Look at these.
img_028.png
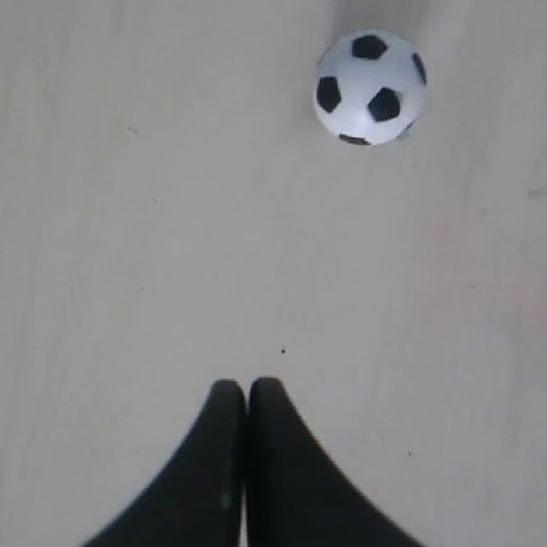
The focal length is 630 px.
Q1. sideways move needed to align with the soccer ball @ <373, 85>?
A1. 0.036 meters right.

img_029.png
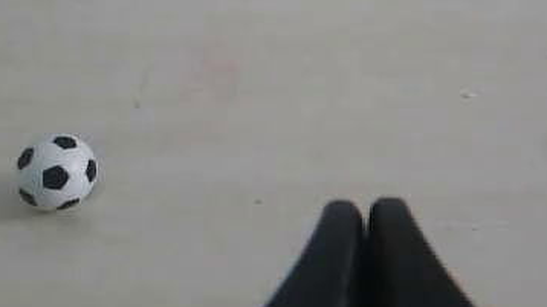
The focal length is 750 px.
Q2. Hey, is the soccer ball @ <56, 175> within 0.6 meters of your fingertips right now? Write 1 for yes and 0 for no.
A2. 1

